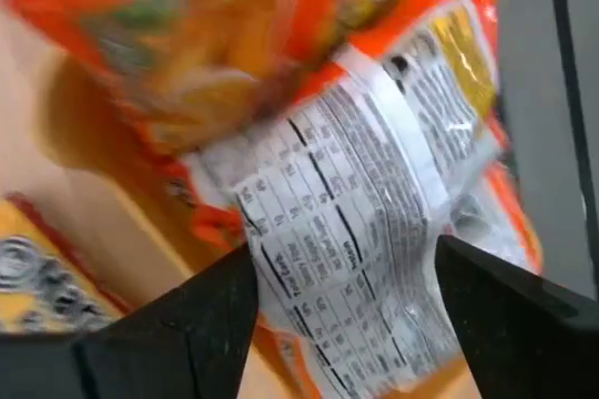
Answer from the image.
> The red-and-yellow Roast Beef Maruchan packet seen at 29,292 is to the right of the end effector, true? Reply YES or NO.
NO
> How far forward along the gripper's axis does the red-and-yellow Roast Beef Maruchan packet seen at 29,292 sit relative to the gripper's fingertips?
2.8 centimeters
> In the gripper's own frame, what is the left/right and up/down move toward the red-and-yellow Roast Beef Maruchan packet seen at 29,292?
left: 12.8 centimeters, down: 3.2 centimeters
